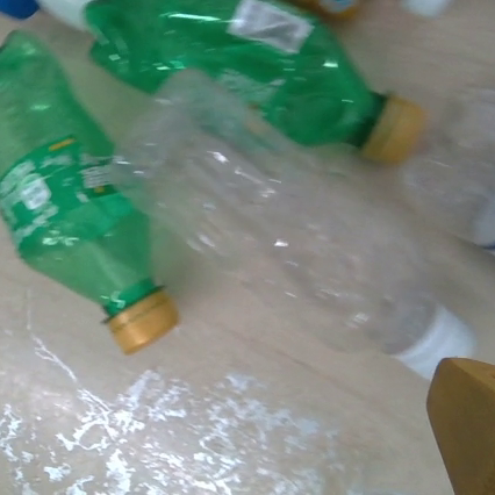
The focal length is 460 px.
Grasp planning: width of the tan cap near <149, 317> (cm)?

1.7 cm

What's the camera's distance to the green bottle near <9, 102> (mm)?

201 mm

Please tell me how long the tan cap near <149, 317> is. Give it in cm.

2.9 cm

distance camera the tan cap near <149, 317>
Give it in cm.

19.2 cm

